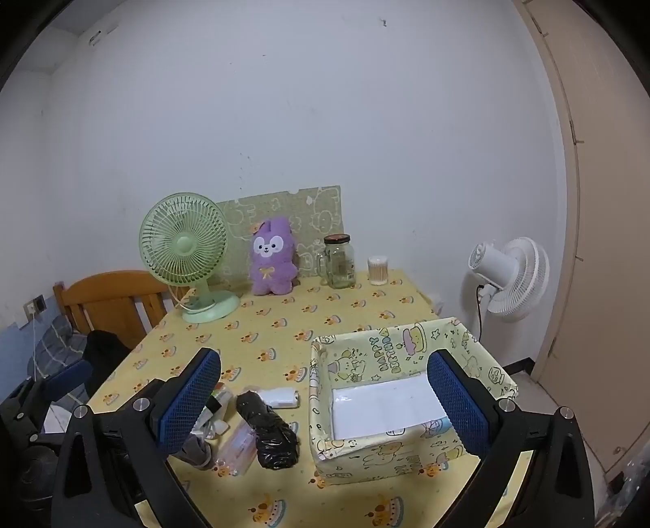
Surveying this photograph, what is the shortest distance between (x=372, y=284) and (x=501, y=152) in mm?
709

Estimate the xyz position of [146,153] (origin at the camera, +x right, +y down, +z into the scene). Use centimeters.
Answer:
(-61.9, -44.4, 63.5)

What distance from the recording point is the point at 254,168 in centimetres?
69.2

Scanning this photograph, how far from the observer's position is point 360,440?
0.528 ft

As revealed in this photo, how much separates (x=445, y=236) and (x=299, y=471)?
0.80 metres

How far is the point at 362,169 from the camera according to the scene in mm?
703

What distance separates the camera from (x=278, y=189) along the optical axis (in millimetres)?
719

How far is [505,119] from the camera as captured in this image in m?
0.61

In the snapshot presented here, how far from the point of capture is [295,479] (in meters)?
0.21

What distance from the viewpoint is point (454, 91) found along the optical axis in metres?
0.59

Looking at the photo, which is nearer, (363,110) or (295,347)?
(295,347)

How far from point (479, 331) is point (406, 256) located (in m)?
0.38

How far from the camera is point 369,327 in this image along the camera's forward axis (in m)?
0.49

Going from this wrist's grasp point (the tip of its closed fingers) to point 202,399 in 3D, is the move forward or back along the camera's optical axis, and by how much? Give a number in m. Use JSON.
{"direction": "back", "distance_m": 0.044}

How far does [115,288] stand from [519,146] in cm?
171.7

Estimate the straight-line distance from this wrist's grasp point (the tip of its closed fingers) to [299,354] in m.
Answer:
0.33

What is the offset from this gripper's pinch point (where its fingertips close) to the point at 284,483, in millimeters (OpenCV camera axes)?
(-43, 186, 76)

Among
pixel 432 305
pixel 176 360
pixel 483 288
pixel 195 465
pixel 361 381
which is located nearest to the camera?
pixel 195 465

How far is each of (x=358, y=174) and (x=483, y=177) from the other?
46.0 cm

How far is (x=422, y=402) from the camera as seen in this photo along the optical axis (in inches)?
11.22

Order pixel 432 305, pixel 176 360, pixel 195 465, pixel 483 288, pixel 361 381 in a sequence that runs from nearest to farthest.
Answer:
1. pixel 195 465
2. pixel 361 381
3. pixel 176 360
4. pixel 483 288
5. pixel 432 305

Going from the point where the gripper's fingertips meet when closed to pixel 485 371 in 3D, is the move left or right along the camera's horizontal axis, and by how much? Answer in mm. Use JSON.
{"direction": "right", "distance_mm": 176}

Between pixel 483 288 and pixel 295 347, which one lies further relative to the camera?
pixel 483 288

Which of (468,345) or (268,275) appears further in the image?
(268,275)

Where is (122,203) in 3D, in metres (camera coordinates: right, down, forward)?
(-0.753, -0.289, 0.687)

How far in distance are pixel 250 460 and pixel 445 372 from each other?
0.27m

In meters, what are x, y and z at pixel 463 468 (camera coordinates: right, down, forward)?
(0.154, 0.207, 0.183)
